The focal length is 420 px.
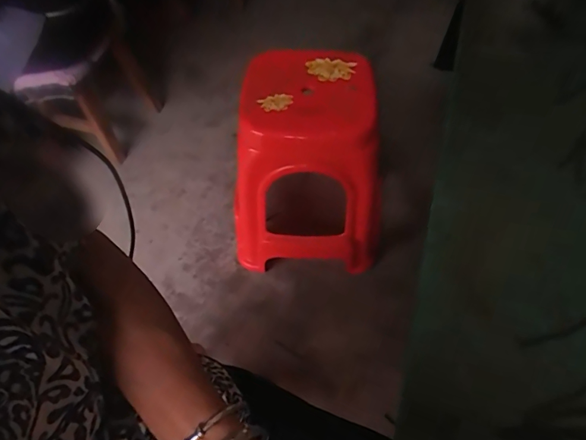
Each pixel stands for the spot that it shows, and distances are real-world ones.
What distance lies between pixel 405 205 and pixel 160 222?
2.396ft

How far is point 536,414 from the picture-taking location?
1.321ft

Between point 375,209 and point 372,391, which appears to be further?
point 375,209

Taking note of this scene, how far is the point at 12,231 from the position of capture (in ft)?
0.79

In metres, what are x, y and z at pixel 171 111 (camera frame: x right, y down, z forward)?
(-0.464, -0.414, 1.599)

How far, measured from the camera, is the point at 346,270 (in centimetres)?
111.3

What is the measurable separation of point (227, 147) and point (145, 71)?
0.43m

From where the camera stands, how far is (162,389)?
29.3 cm

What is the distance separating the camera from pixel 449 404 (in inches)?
16.13

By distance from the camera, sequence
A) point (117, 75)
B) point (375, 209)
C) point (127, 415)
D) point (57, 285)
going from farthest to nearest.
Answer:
point (117, 75)
point (375, 209)
point (127, 415)
point (57, 285)

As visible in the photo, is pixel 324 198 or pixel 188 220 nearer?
pixel 324 198

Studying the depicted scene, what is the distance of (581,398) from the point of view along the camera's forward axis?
415 millimetres

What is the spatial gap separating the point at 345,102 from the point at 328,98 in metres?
0.04

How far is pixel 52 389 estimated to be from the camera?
0.836ft

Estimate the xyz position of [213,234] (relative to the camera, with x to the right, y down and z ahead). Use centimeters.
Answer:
(-23.3, 4.2, 122.1)

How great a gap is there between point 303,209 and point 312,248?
0.22 metres

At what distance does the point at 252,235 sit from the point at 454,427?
29.01 inches

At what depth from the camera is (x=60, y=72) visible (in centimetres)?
111.4

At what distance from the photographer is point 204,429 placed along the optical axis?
0.885 feet

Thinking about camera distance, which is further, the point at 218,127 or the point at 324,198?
the point at 218,127

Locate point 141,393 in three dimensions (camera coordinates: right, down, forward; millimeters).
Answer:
(-108, 123, 297)

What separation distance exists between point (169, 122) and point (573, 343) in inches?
57.49

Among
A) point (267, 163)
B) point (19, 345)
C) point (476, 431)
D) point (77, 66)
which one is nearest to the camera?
point (19, 345)
